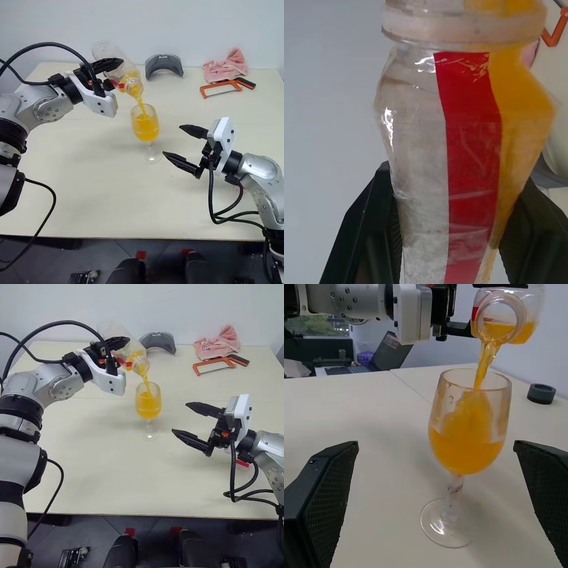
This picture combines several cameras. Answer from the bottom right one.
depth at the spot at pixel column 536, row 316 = 8.0 in
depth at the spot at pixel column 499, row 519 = 11.2 in
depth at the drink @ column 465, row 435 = 7.9 in
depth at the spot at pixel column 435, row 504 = 11.6 in
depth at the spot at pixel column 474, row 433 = 7.8 in
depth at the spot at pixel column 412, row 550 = 9.4 in
